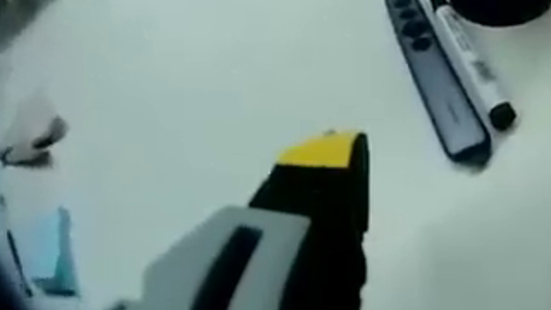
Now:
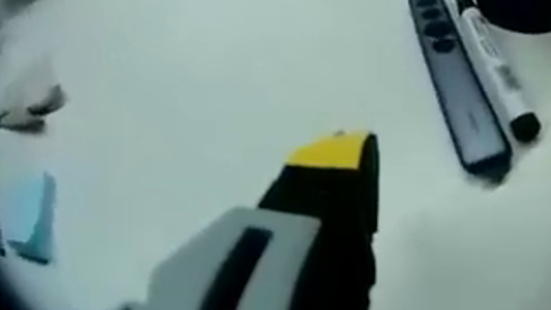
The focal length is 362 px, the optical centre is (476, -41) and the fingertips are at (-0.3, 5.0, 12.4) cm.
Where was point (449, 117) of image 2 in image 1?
[431, 111]
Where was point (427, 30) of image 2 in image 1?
[405, 30]
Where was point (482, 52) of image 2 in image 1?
[458, 48]
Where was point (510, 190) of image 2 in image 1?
[492, 175]
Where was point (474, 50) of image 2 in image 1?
[450, 47]
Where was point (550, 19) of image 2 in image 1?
[519, 12]
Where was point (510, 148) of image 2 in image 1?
[489, 137]
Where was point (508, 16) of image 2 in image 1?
[479, 10]
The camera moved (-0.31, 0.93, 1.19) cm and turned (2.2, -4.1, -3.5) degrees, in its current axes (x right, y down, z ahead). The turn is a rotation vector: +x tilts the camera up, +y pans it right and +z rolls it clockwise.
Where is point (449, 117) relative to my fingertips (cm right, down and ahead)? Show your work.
Same point in image 1: (431, 111)
Lens distortion: too large to triangulate
Depth by eye ≈ 16.7 cm
Right of the camera ≈ -1.4 cm
Down from the camera ≈ 7.8 cm
From the fingertips = (right, down, depth) − fingertips = (-1.4, 7.8, 16.7) − (-0.3, 5.0, 12.4) = (-1.1, 2.8, 4.3) cm
Between the fingers? no
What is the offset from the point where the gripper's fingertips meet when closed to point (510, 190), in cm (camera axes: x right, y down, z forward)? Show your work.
Same point in image 1: (492, 175)
Lens distortion: too large to triangulate
Depth by eye ≈ 14.1 cm
Right of the camera ≈ 1.6 cm
Down from the camera ≈ 10.6 cm
From the fingertips = (right, down, depth) − fingertips = (1.6, 10.6, 14.1) − (-0.3, 5.0, 12.4) = (1.9, 5.6, 1.7) cm
Between the fingers? no
